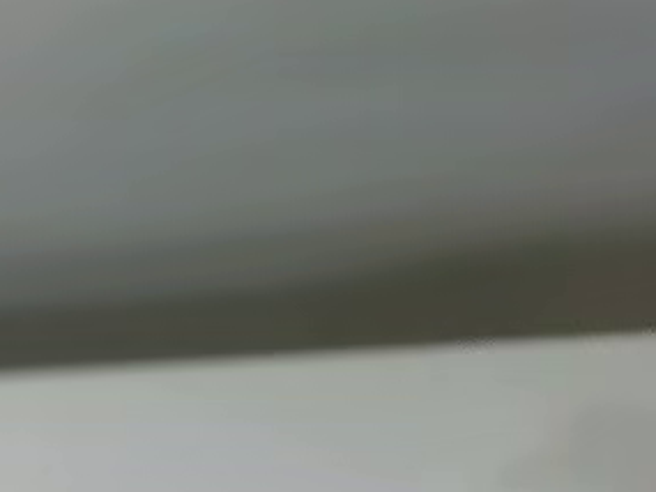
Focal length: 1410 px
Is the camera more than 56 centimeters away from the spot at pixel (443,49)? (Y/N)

N

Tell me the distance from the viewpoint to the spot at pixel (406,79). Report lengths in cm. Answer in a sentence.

Measured from the camera, the spot at pixel (406,79) is 31.4 centimeters away.

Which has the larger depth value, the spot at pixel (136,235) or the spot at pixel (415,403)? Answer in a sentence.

Of the pair the spot at pixel (136,235) and the spot at pixel (415,403), the one farther out is the spot at pixel (136,235).

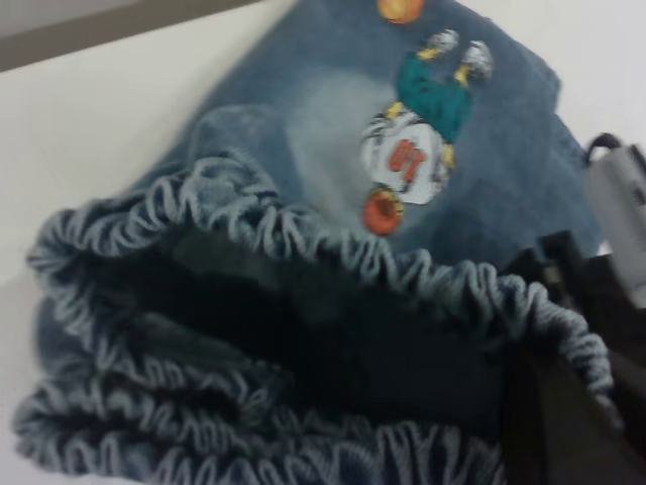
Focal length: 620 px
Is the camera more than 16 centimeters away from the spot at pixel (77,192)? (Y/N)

Y

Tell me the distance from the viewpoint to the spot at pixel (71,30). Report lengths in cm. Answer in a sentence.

Measured from the camera, the spot at pixel (71,30) is 33.3 centimeters away.

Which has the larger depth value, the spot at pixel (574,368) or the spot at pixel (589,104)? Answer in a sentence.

Of the pair the spot at pixel (574,368) and the spot at pixel (589,104), the one farther out is the spot at pixel (589,104).

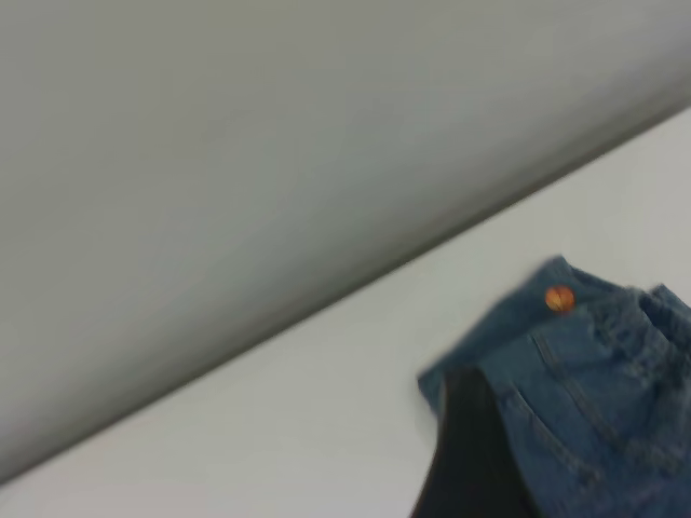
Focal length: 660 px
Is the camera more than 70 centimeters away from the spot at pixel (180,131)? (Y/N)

N

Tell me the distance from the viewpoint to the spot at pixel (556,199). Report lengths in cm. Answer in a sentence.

Measured from the camera, the spot at pixel (556,199) is 77.7 centimeters away.

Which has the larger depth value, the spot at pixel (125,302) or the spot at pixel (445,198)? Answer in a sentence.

Of the pair the spot at pixel (125,302) and the spot at pixel (445,198), the one farther out is the spot at pixel (445,198).

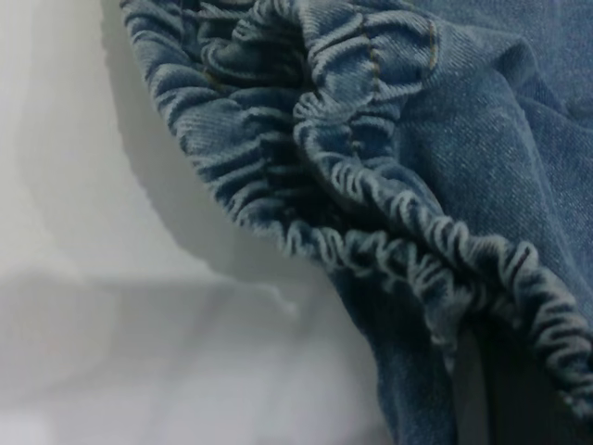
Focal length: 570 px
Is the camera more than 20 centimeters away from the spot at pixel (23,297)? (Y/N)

N

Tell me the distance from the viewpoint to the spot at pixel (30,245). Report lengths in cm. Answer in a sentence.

Measured from the camera, the spot at pixel (30,245) is 14.3 centimeters away.

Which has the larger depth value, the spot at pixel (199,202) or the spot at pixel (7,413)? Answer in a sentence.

Of the pair the spot at pixel (199,202) and the spot at pixel (7,413), the one farther out is the spot at pixel (199,202).

